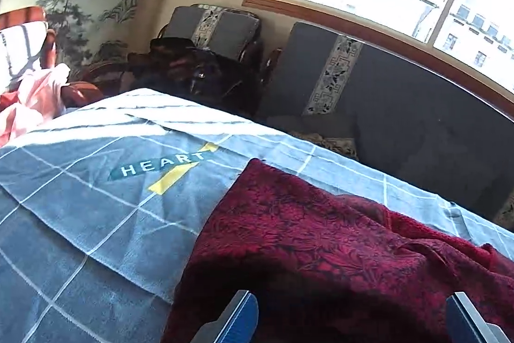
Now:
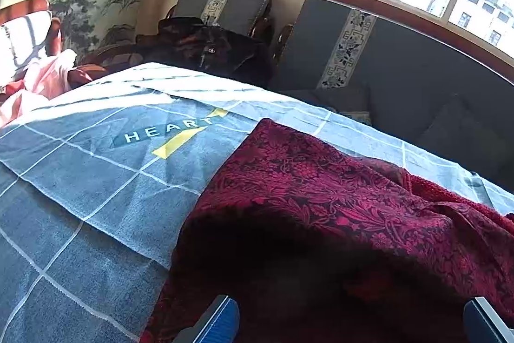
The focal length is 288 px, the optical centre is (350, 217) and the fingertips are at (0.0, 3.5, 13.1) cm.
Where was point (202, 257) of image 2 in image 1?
[202, 295]
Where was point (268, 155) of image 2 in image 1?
[258, 197]
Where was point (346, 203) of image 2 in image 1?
[329, 248]
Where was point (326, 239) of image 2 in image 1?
[311, 282]
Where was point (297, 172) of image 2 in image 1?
[284, 215]
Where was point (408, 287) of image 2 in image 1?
[383, 323]
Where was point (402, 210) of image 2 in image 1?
[380, 249]
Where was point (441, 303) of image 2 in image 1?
[412, 336]
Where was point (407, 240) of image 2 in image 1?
[382, 281]
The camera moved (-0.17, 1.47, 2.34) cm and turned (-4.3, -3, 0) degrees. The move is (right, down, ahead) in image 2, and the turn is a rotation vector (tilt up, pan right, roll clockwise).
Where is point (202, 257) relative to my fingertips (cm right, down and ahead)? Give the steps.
Match in image 1: (202, 295)
Lens distortion: too large to triangulate
Depth by eye ≈ 14.6 cm
Right of the camera ≈ -8.3 cm
Down from the camera ≈ 2.2 cm
From the fingertips = (right, down, depth) − fingertips = (-8.3, 2.2, 14.6) − (0.0, 3.5, 13.1) = (-8.3, -1.3, 1.5) cm
Between the fingers? no
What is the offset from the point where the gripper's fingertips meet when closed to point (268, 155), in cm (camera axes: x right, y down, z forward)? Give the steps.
Match in image 1: (258, 197)
Lens distortion: too large to triangulate
Depth by eye ≈ 21.1 cm
Right of the camera ≈ -6.3 cm
Down from the camera ≈ -4.8 cm
From the fingertips = (right, down, depth) − fingertips = (-6.3, -4.8, 21.1) − (0.0, 3.5, 13.1) = (-6.3, -8.3, 8.0) cm
Between the fingers? no
